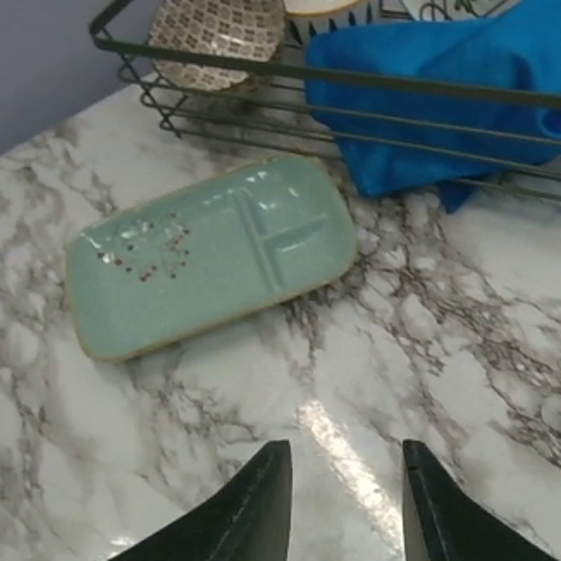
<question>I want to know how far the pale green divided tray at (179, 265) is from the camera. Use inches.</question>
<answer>20.9 in</answer>
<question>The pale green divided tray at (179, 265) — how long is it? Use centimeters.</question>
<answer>21.9 cm</answer>
